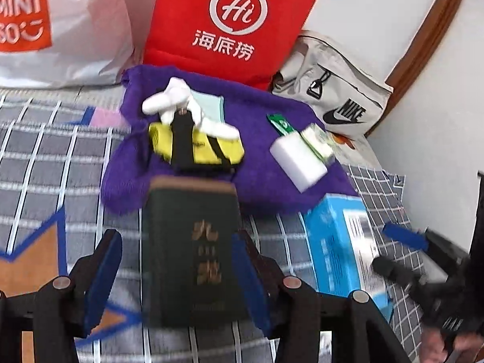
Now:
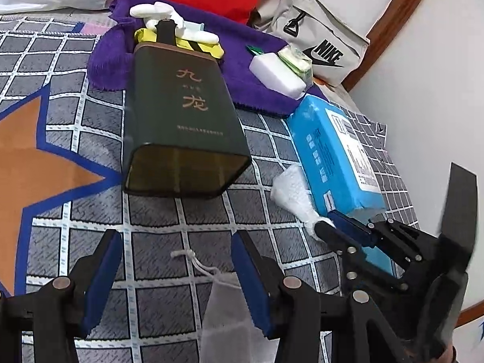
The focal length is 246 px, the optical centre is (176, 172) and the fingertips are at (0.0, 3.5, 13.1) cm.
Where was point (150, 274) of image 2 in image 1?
out of view
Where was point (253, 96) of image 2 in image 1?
[273, 193]
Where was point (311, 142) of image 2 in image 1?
[324, 248]
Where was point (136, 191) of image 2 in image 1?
[155, 326]
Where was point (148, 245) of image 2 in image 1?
out of view
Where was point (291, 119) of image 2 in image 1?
[308, 217]
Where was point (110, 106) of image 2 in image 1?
[126, 237]
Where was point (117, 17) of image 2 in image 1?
[128, 117]
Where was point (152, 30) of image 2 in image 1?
[168, 129]
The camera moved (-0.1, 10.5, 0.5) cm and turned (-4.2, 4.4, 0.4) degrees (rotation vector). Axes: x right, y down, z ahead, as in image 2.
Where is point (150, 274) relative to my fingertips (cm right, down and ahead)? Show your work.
Same point in image 1: out of view, so can't triangulate
Estimated depth ~ 15.3 cm
Right of the camera ~ -1.7 cm
Down from the camera ~ 6.7 cm
Offset = (right, down, depth) - fingertips = (-1.7, 6.7, 15.3) - (0.0, 3.5, 13.1) = (-1.7, 3.2, 2.2) cm
Would the fingertips close on that exact spot? no
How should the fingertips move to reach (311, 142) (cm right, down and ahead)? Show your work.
Same point in image 1: (324, 248)
Lens distortion: too large to triangulate
Estimated depth ~ 26.1 cm
Right of the camera ~ 16.1 cm
Down from the camera ~ -3.6 cm
Offset = (right, down, depth) - fingertips = (16.1, -3.6, 26.1) - (0.0, 3.5, 13.1) = (16.1, -7.1, 13.0) cm
Would the fingertips close on that exact spot? no
